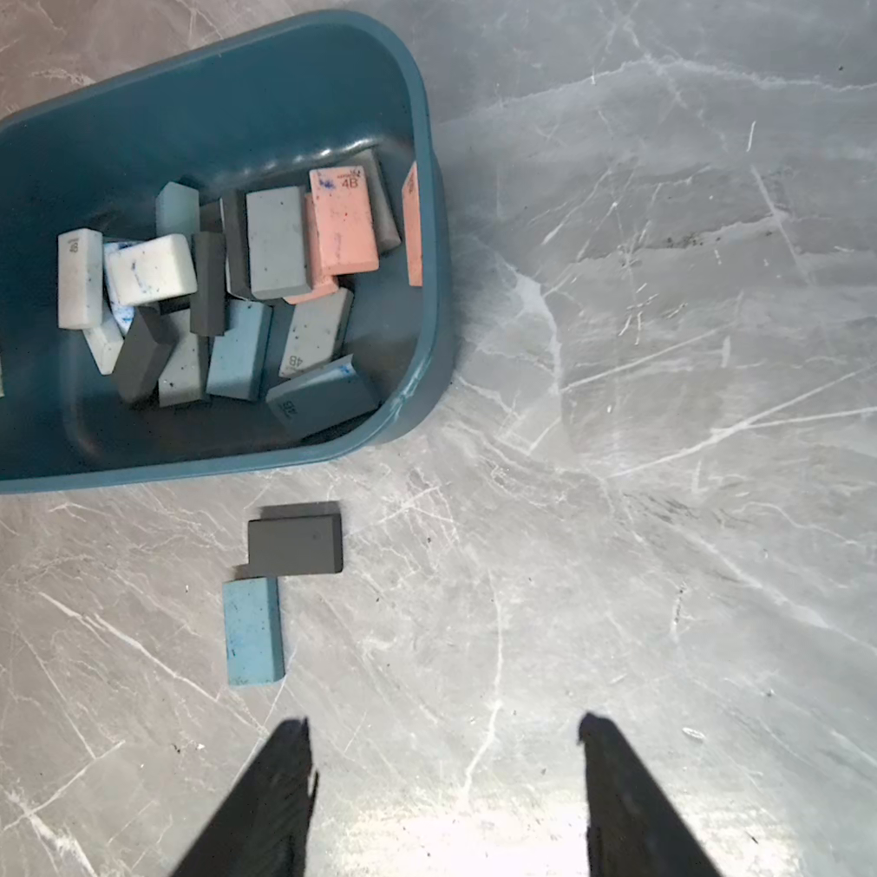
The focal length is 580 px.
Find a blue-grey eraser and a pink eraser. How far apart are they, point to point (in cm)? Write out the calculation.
Blue-grey eraser: at (242, 347), depth ≈ 28.3 cm
Pink eraser: at (346, 242), depth ≈ 25.6 cm
Difference in the image plane ≈ 6.8 cm
Depth difference = 28.3 − 25.6 = 2.7 cm
Distance = √(difference in the image plane² + depth difference²) = √(6.8² + 2.7²) = 7.3 cm
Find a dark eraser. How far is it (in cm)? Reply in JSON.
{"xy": [294, 546], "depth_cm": 26.7}
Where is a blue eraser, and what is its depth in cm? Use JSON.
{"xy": [248, 596], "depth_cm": 27.0}
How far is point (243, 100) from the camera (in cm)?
26.2
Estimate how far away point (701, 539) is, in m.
0.228
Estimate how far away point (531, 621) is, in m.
0.242
